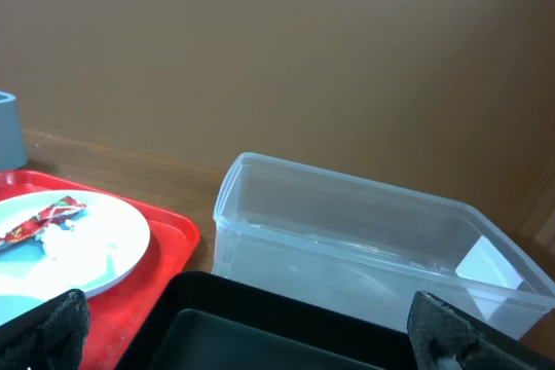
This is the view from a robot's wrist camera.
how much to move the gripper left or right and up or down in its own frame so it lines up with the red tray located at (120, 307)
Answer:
11.9 centimeters to the left / 16.0 centimeters down
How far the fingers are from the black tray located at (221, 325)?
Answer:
approx. 23.9 centimeters
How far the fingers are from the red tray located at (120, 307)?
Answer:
approx. 25.5 centimeters
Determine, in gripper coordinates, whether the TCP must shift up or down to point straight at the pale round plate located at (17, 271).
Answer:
down
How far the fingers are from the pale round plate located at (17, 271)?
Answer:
approx. 31.2 centimeters
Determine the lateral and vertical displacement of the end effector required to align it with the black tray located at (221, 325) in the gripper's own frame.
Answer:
2.6 centimeters to the left / 17.8 centimeters down
